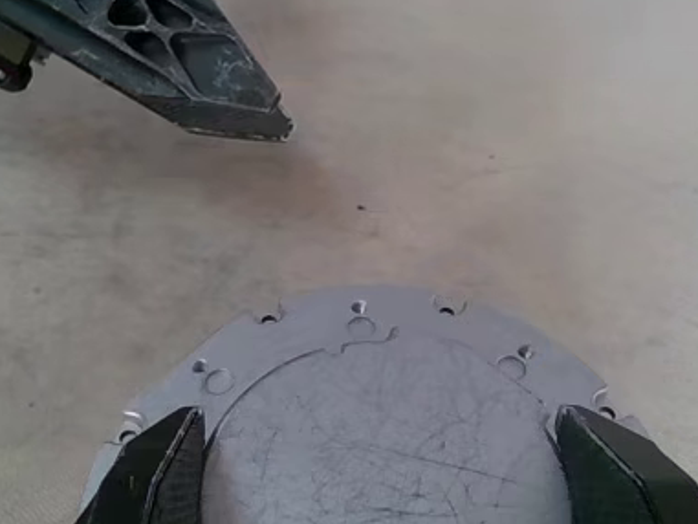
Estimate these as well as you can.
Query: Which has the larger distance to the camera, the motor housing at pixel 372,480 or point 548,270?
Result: point 548,270
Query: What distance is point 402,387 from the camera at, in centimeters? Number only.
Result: 11
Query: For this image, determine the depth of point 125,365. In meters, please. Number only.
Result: 0.16
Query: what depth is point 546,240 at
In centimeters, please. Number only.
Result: 20
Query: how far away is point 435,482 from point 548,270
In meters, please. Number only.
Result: 0.10
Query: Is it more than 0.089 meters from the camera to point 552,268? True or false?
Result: true
